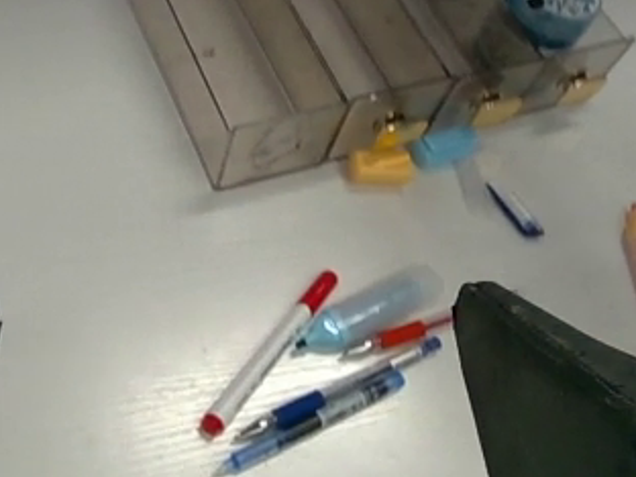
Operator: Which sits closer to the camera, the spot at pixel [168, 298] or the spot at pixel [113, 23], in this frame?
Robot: Pretty sure it's the spot at pixel [168, 298].
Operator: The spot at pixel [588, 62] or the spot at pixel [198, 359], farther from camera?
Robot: My answer is the spot at pixel [588, 62].
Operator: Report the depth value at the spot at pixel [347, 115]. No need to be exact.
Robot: It's roughly 19 inches from the lens.
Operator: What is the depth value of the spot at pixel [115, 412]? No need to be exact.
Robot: The spot at pixel [115, 412] sits about 16 inches away.
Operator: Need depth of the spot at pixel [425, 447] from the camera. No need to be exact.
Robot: The depth is 18 inches.
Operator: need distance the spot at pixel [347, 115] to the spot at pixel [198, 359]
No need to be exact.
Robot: roughly 7 inches
